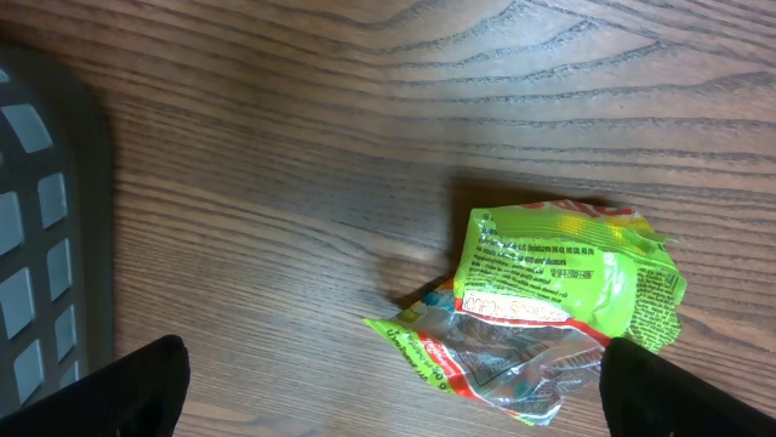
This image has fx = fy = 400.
Prompt: Is the green packet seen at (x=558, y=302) left or right of the gripper, and by how much? In millimeters, please.
Response: right by 73

Prompt: The green packet — how far ahead of the fingertips along the approach axis? In millimeters, please. Digits only.
Response: 65

